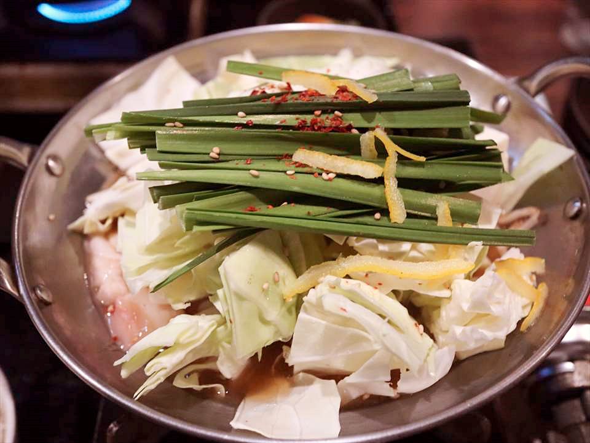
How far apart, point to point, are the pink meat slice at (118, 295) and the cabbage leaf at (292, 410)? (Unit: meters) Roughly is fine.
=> 0.10 m.
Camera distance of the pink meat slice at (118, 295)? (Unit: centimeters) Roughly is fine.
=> 36 cm.
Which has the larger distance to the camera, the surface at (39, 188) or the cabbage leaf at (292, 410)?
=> The surface at (39, 188).
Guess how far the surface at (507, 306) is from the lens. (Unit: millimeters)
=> 330 mm.
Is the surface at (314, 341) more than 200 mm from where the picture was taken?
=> Yes.
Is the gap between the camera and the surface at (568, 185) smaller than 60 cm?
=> Yes.
